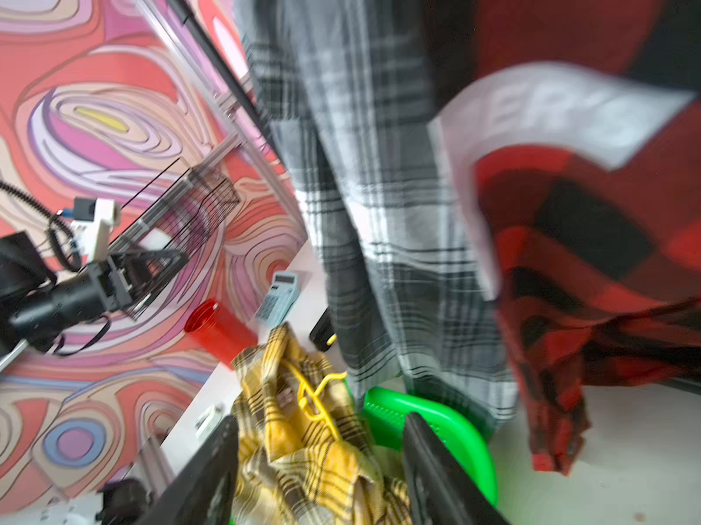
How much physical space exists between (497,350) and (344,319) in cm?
13.4

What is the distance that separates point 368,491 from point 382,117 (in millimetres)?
335

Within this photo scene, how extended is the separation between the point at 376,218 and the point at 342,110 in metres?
0.066

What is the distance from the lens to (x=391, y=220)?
0.645ft

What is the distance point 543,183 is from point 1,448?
967 mm

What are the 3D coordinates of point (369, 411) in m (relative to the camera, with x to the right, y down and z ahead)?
(0.024, 0.184, 0.393)

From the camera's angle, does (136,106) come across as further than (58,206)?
Yes

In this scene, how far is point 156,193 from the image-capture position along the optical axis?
0.719 m

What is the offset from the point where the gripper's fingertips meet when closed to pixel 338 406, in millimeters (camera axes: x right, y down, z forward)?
(-15, 132, 307)

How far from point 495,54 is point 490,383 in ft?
0.869

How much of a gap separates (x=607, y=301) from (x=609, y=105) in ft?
0.303

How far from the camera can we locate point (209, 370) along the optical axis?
2.746ft

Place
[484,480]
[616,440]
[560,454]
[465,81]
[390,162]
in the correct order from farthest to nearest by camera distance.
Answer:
[616,440] → [484,480] → [560,454] → [390,162] → [465,81]

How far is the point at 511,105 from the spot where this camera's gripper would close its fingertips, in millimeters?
114

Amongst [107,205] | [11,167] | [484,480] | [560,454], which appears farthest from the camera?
[11,167]

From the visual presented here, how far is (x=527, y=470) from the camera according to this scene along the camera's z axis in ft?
1.106

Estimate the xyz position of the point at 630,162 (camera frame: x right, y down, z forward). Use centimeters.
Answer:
(8.7, -3.0, 10.1)

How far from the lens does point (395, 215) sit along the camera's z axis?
7.59 inches

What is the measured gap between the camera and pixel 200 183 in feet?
2.566

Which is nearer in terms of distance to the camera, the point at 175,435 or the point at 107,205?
the point at 107,205

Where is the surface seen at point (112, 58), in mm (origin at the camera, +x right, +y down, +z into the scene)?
(-564, -453, 645)

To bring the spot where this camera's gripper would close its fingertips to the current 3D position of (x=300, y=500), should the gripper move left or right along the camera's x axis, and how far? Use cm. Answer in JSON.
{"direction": "left", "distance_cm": 5.5}

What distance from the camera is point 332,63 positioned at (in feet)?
0.484

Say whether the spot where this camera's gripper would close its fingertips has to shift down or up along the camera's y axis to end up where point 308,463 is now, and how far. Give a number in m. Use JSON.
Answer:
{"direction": "down", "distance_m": 0.166}

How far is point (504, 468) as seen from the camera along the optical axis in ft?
1.139

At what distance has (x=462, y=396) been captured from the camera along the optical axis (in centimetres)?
32.1

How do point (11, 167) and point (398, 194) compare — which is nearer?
point (398, 194)
